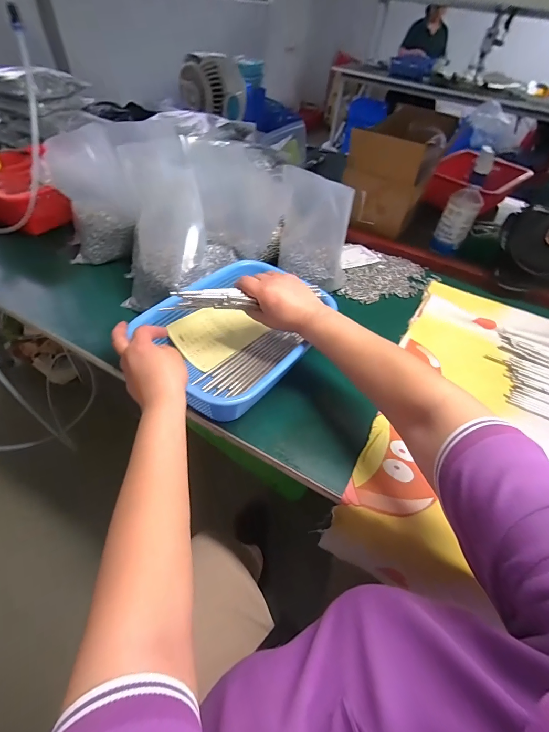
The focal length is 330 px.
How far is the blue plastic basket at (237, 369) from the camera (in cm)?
51.4
